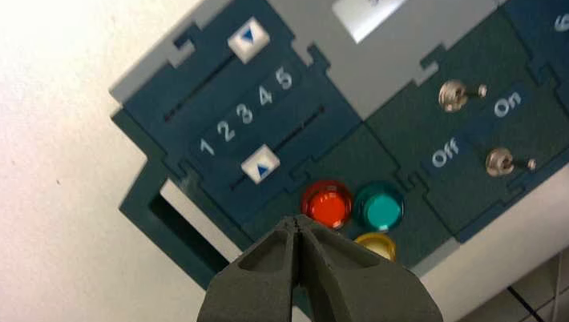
Question: The point at (353, 223) — depth, in cm? Return JSON.
Answer: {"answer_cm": 21.9}

Question: From where this photo was taken, how far away is the bottom slider, in cm? Return JSON.
Answer: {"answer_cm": 20.4}

Question: Next, the distance between the point at (126, 178) and the point at (366, 76). (in cm) Return JSON.
Answer: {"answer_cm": 21.0}

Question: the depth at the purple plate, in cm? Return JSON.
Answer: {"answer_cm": null}

